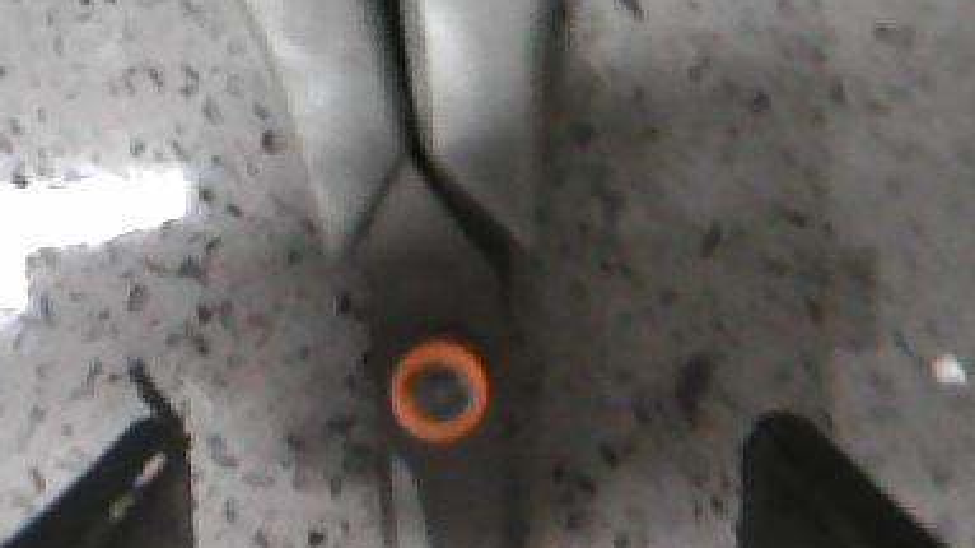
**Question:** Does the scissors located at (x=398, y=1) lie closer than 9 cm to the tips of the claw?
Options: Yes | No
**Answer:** Yes

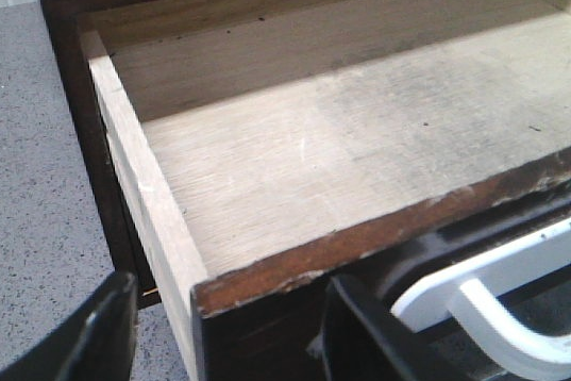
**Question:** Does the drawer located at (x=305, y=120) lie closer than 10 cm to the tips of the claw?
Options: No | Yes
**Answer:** No

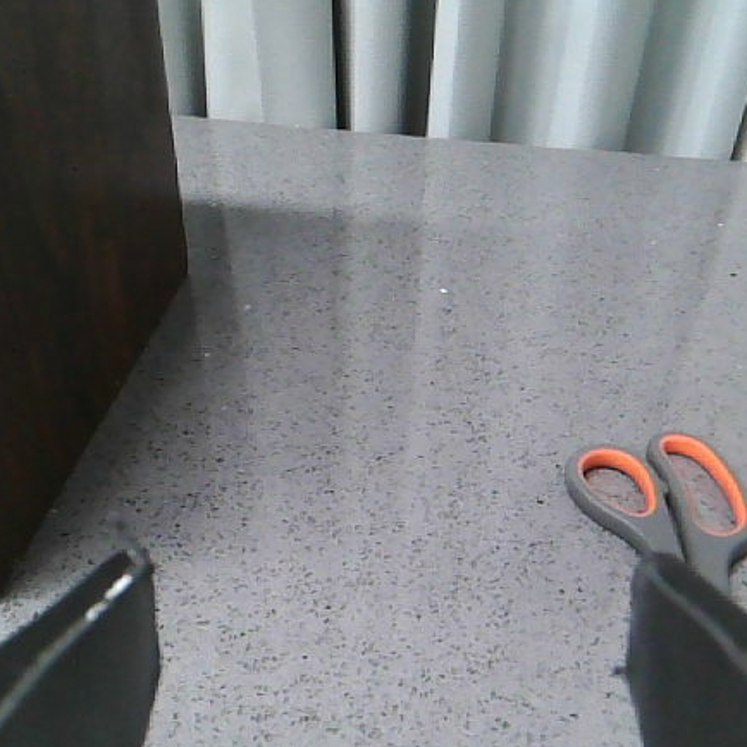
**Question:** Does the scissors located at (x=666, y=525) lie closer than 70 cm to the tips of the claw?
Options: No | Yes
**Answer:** Yes

